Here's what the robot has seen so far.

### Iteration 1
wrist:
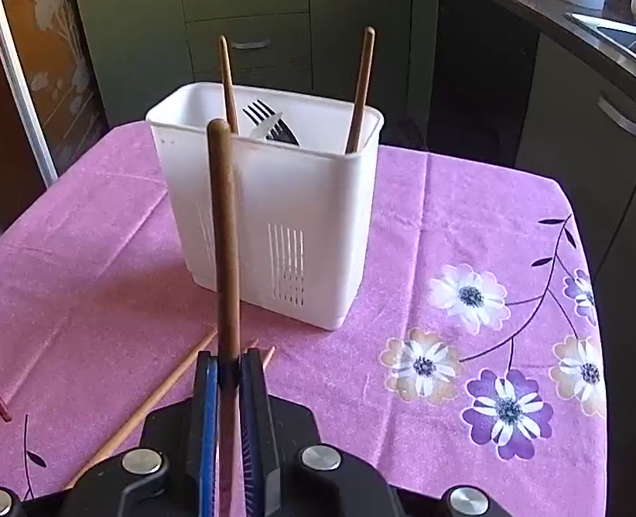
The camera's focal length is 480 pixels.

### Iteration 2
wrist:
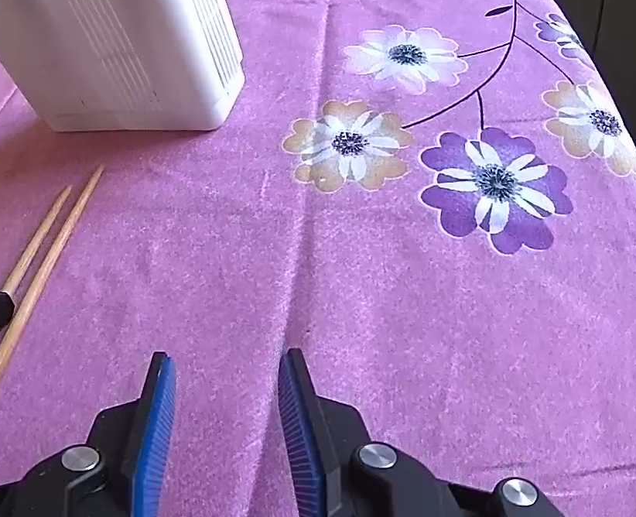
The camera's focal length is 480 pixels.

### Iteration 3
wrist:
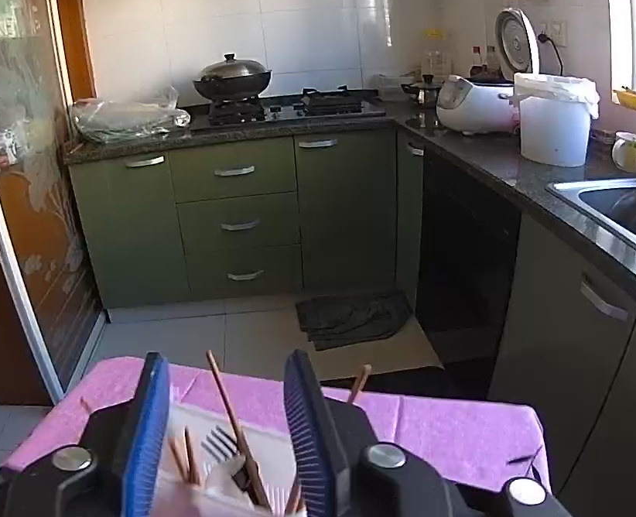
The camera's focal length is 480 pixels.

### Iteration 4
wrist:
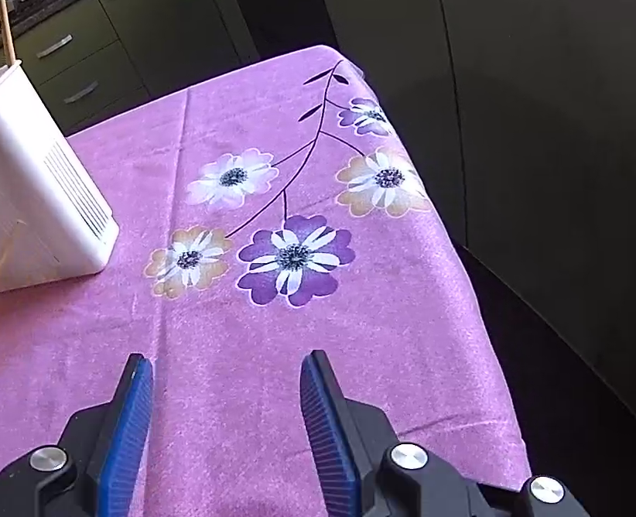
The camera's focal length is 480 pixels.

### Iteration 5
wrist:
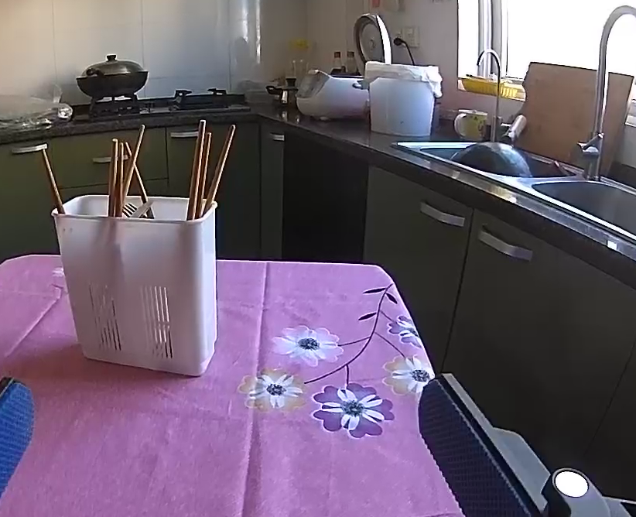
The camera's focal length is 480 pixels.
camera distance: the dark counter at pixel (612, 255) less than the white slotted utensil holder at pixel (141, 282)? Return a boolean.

false

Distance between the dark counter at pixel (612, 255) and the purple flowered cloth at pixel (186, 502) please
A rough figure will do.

24 inches

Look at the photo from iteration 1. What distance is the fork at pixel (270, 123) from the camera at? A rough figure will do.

12 inches

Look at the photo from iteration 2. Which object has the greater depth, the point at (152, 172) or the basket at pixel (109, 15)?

the point at (152, 172)

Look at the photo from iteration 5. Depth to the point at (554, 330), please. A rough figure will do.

28 inches

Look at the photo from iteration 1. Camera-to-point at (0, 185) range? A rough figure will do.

53 inches

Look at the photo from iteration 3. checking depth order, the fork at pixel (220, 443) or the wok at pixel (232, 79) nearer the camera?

the fork

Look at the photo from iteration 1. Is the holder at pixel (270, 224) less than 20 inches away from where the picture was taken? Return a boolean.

true

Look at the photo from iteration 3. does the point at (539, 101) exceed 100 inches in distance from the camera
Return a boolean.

false

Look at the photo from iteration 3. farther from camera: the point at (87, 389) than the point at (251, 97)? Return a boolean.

false

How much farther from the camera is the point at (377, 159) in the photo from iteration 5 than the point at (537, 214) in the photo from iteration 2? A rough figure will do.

38 inches

